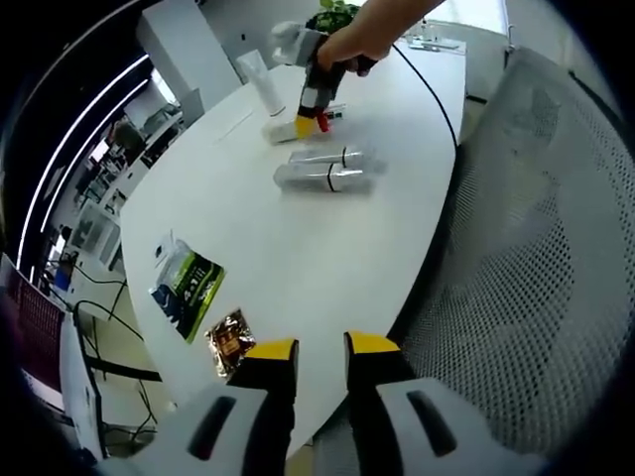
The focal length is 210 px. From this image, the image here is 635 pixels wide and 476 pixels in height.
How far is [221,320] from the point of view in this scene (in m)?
0.21

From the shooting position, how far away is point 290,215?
262 mm

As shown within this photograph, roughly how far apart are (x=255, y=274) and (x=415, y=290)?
0.17m

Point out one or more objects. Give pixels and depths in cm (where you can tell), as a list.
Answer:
- plant [333,14]
- green packet [187,283]: 25.7 cm
- white bottle [282,130]: 34.7 cm
- white tube [261,79]: 31.0 cm
- small brown sachet [230,342]: 19.7 cm
- black cable [432,90]

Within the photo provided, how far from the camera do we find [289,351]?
0.300 feet

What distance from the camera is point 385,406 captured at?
0.154 ft

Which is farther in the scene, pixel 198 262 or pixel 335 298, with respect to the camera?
pixel 198 262

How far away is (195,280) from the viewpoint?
0.26 metres

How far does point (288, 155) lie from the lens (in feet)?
1.10

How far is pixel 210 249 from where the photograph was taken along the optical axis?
0.915 feet

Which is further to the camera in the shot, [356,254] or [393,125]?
[393,125]

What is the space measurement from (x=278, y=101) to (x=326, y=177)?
0.874 feet

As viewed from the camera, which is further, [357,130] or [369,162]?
[357,130]

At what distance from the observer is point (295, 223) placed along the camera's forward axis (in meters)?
0.25

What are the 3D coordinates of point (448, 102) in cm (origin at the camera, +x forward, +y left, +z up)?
(30.7, -26.8, 28.4)

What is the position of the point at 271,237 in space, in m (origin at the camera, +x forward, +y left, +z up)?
(0.253, 0.061, 0.001)

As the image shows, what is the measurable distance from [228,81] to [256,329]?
323.1 centimetres

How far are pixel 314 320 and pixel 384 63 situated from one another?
813 millimetres
